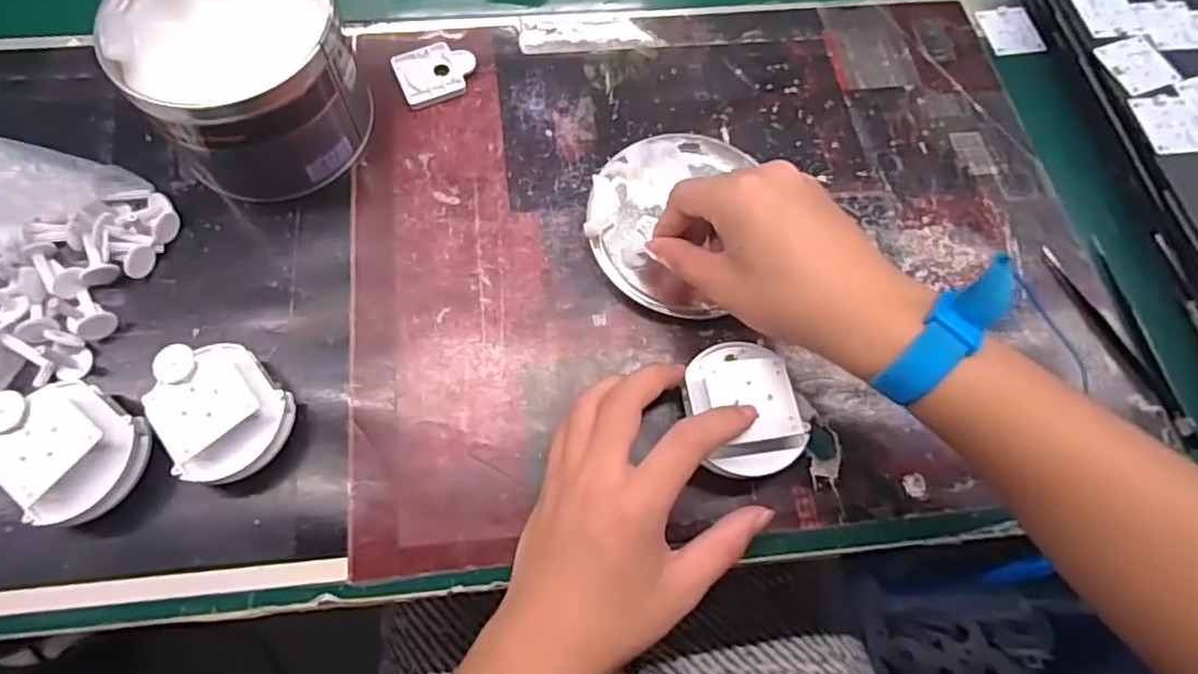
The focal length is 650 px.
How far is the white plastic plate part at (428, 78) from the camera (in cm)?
47.0
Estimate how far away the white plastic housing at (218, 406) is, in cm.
34.6
